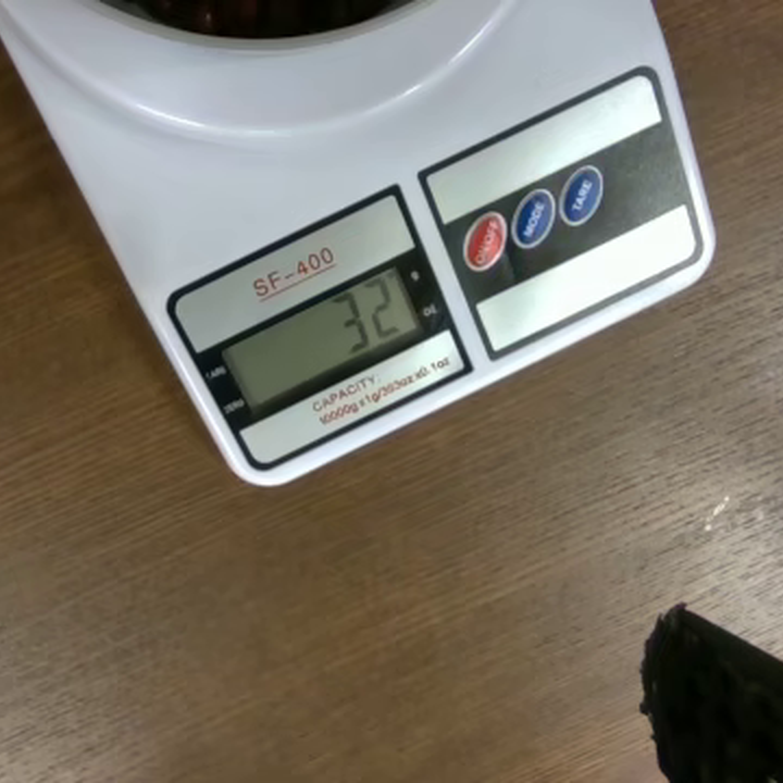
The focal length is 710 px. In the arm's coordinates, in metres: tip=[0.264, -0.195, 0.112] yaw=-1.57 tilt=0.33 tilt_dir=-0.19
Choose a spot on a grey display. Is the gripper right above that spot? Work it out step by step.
Grey display: at (349, 329)
Spot straight below the gripper: (299, 465)
Offset right in the picture ≈ 0.013 m
Offset up in the picture ≈ 0.039 m
Picture right, in the arm's axes = (cos(yaw), sin(yaw)) = (cos(-1.57), sin(-1.57)) = (0.001, -1.000)
Picture up, in the arm's axes = (-sin(yaw), cos(yaw)) = (1.000, 0.001)
Move = offset right × picture right + offset up × picture up = 0.013 × (0.001, -1.000) + 0.039 × (1.000, 0.001) = (0.039, -0.013) m
Target = tip + move = (0.264, -0.195) + (0.039, -0.013) = (0.303, -0.208) m
Distance to move = √(0.039² + (-0.013)²) = 0.041 m
Lined up (within 0.02 m)? 0.041 ≥ 0.02, so no
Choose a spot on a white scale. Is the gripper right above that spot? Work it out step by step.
White scale: at (396, 196)
Spot straight below the gripper: (299, 465)
Offset right in the picture ≈ 0.025 m
Offset up in the picture ≈ 0.073 m
Picture right, in the arm's axes = (cos(yaw), sin(yaw)) = (cos(-1.57), sin(-1.57)) = (0.001, -1.000)
Picture up, in the arm's axes = (-sin(yaw), cos(yaw)) = (1.000, 0.001)
Move = offset right × picture right + offset up × picture up = 0.025 × (0.001, -1.000) + 0.073 × (1.000, 0.001) = (0.073, -0.025) m
Target = tip + move = (0.264, -0.195) + (0.073, -0.025) = (0.337, -0.220) m
Distance to move = √(0.073² + (-0.025)²) = 0.077 m
Lined up (within 0.02 m)? 0.077 ≥ 0.02, so no
